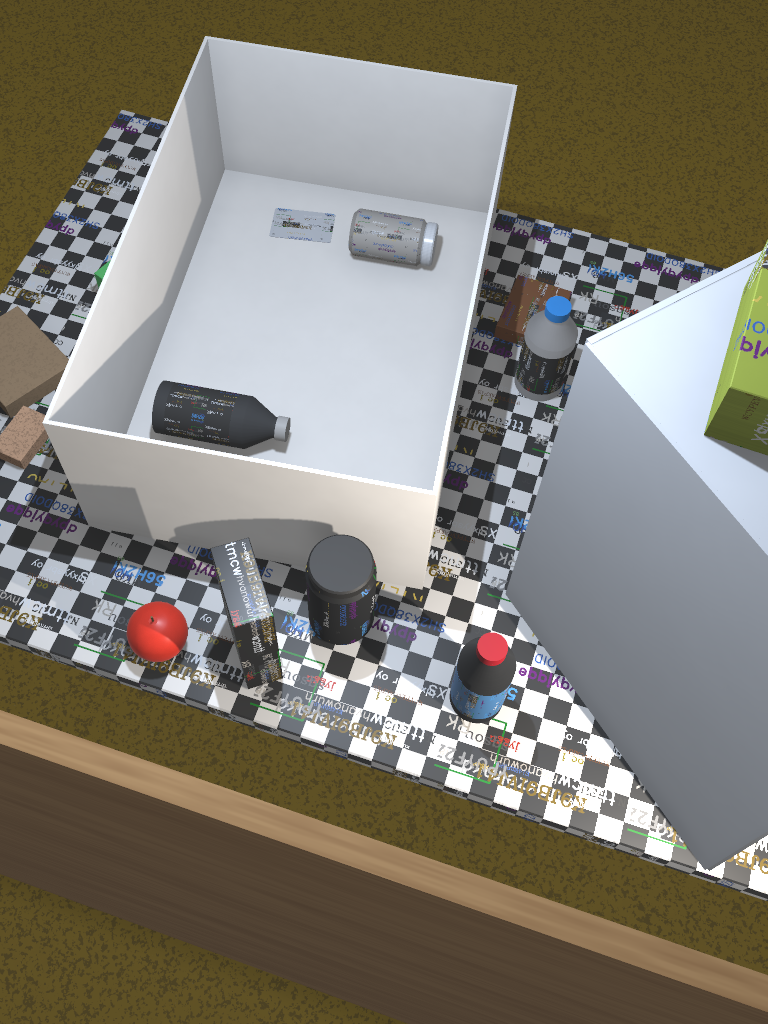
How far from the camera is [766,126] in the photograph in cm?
256.2

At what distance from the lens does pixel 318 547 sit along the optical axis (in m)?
1.096

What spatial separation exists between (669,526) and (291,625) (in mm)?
507

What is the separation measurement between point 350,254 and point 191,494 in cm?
49.9

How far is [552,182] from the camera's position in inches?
96.48

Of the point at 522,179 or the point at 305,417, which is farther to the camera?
the point at 522,179

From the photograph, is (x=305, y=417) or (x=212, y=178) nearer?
(x=305, y=417)

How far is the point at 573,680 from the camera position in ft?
3.824

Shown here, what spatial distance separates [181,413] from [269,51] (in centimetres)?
48.2

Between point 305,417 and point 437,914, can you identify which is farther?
point 305,417

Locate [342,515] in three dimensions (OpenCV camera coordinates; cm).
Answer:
(-4.3, 0.4, 110.9)

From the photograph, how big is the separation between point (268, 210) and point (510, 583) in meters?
0.664

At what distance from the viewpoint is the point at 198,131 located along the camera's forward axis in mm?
1378

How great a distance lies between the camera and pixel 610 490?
89.1 cm

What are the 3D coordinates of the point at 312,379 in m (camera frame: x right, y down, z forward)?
(-0.092, -0.170, 1.363)

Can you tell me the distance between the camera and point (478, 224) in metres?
1.500

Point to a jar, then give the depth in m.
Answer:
(341,589), 1.074 m

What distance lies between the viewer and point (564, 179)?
2.456 metres
